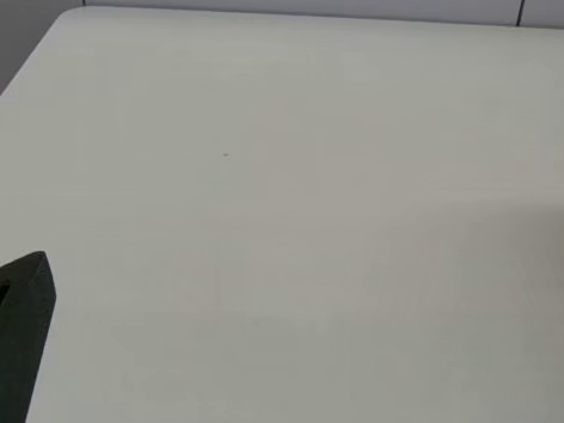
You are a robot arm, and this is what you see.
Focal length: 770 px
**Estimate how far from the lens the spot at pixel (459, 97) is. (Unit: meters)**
around 0.611 meters

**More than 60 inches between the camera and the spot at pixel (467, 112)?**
no

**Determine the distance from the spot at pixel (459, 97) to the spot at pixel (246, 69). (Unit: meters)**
around 0.168 meters

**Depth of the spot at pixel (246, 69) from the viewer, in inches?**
around 24.8 inches

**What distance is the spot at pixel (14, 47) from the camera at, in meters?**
around 0.752 meters

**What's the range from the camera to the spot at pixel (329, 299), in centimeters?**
around 41.5 centimeters

